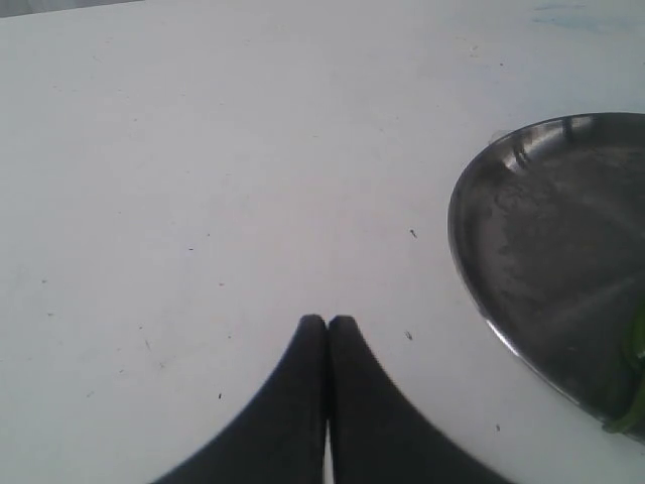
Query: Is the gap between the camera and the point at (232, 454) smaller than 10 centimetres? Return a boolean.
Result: true
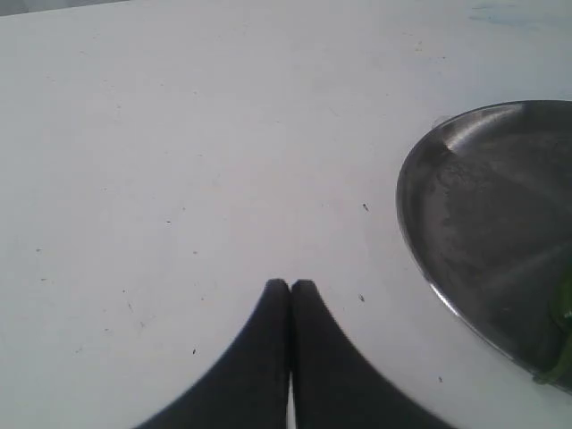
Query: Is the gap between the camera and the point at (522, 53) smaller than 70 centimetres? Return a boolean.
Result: true
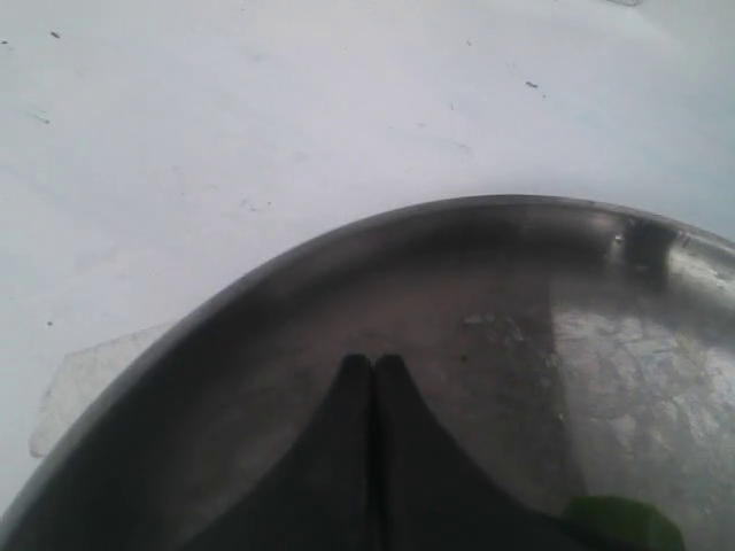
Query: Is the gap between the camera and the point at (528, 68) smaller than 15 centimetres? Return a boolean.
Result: false
